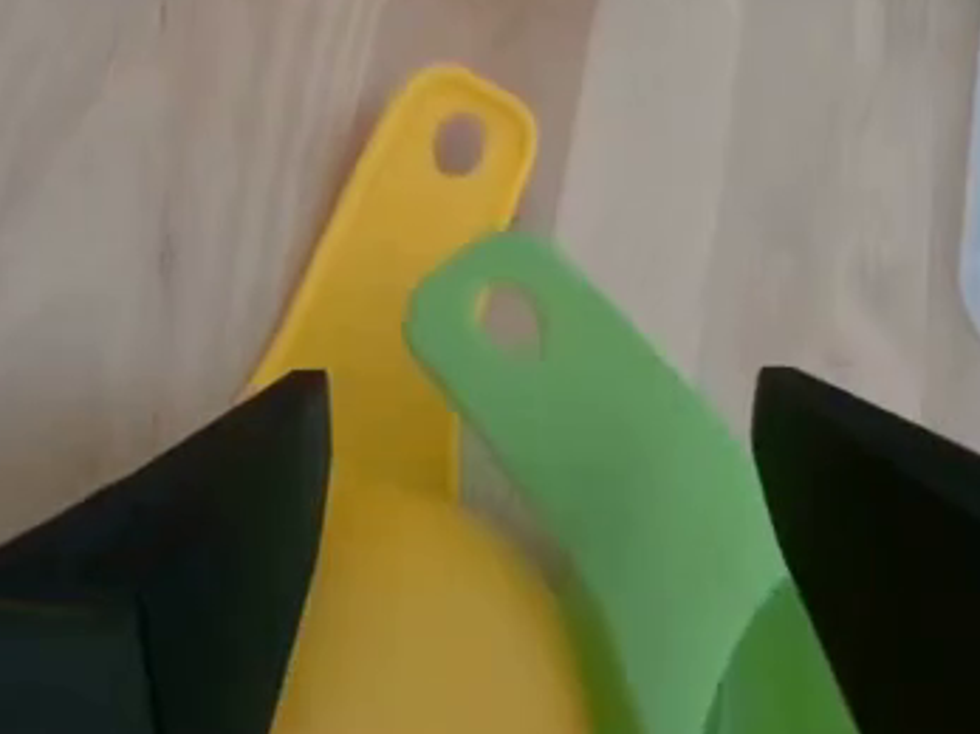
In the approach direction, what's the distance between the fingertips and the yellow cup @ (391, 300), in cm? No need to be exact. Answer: 4cm.
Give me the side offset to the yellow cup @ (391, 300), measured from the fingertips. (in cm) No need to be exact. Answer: 2cm left.
